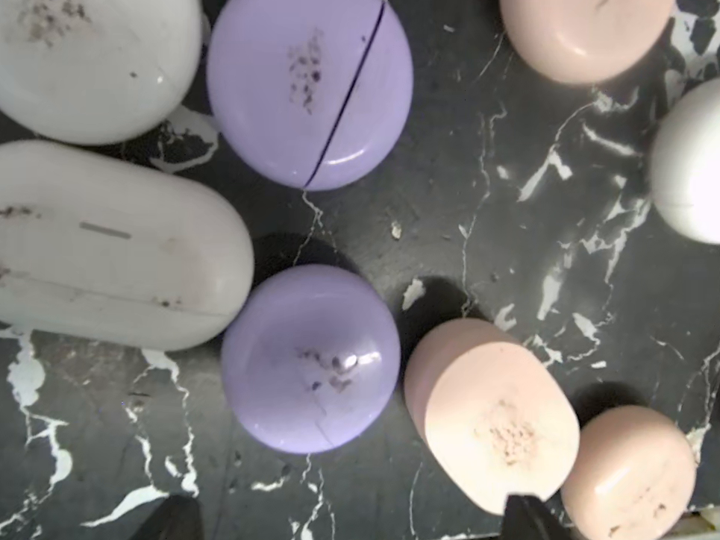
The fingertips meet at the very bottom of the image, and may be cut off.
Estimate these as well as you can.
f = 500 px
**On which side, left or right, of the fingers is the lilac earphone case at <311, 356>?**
left

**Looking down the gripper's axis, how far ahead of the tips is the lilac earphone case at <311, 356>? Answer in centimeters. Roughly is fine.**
4

